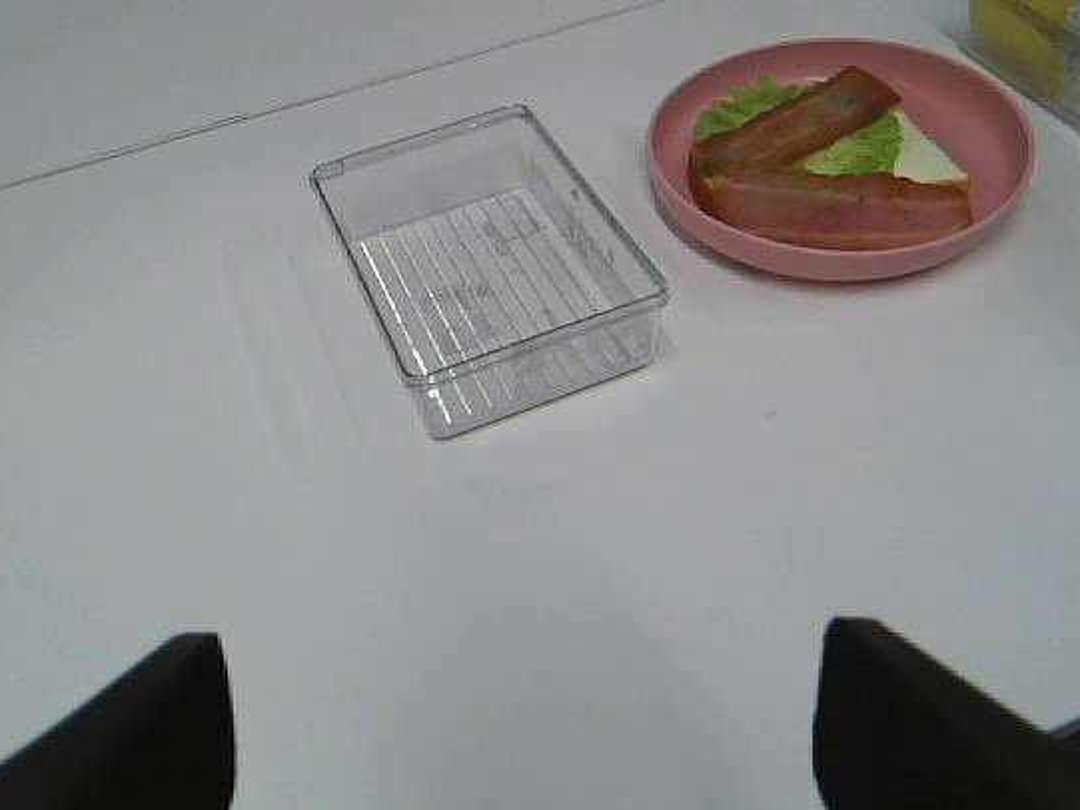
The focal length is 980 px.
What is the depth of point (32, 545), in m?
0.457
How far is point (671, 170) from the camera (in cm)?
58.3
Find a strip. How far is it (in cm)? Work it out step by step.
Location: (869, 210)
Opposite edges: (712, 205), (969, 216)
Span in the image = √((969 − 712)² + (216 − 205)²) = 257 px
True span ≈ 13.1 cm
Distance = focal length × true span / span in the image = 980 × 13.1 / 257 = 50.0 cm
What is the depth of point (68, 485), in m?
0.479
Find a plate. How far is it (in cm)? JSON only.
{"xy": [957, 104], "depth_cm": 58.7}
